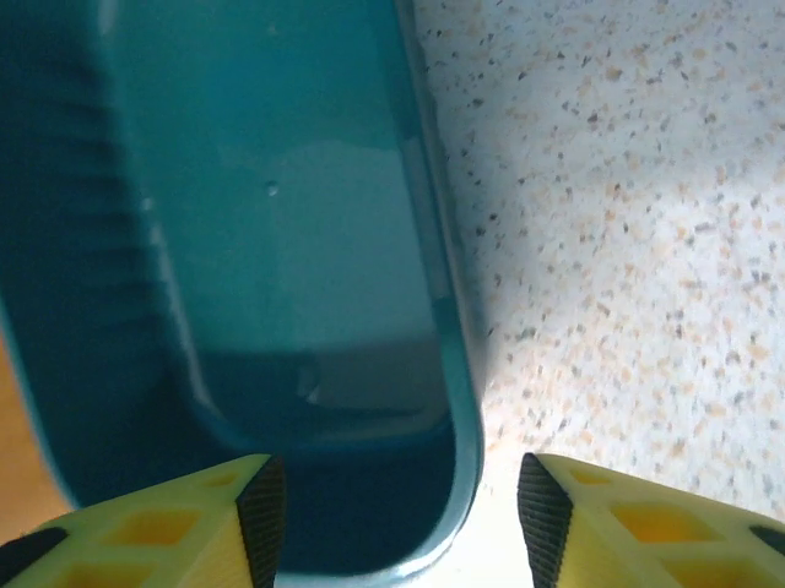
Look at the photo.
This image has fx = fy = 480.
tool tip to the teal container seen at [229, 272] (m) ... 0.139
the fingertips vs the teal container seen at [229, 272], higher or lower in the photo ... lower
